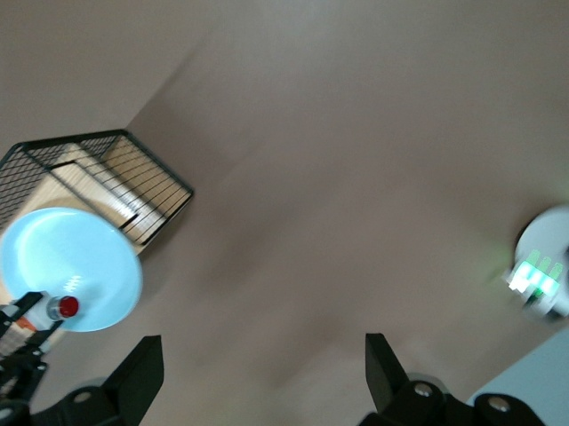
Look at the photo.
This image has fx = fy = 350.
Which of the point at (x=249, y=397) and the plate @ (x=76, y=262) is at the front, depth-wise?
the plate @ (x=76, y=262)
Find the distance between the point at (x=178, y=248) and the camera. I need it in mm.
646 millimeters
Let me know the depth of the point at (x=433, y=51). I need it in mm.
541 millimeters
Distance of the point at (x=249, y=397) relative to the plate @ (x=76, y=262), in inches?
19.7 inches
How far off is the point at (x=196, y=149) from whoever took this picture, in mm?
587 millimeters
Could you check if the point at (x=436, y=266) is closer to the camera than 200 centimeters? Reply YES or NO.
YES
